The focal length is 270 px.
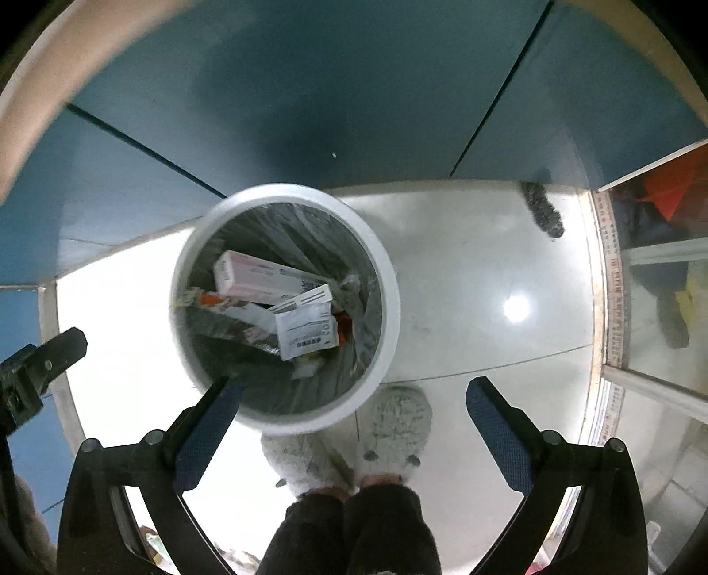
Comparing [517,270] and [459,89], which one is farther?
[517,270]

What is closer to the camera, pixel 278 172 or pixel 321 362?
pixel 278 172

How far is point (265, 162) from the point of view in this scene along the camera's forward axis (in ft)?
0.95

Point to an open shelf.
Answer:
(664,247)

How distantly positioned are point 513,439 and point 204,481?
79.7 cm

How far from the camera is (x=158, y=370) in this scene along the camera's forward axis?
54.1 cm

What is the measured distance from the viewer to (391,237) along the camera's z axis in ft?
1.59

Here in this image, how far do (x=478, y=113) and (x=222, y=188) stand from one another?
0.34 meters

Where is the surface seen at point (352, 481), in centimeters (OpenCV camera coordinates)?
(0.3, 39.6, 51.1)

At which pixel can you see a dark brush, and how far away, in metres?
(542,207), 0.450 metres

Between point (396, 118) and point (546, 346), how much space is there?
52.5 centimetres

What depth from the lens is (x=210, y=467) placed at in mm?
544

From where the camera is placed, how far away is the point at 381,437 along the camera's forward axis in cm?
49.8

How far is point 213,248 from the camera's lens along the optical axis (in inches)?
11.37

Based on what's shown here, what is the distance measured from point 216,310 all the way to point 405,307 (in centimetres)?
31.9

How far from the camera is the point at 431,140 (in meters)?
0.27

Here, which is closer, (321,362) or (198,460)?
(198,460)

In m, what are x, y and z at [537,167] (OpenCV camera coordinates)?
(0.295, -0.212, 0.322)

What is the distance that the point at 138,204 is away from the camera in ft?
0.98
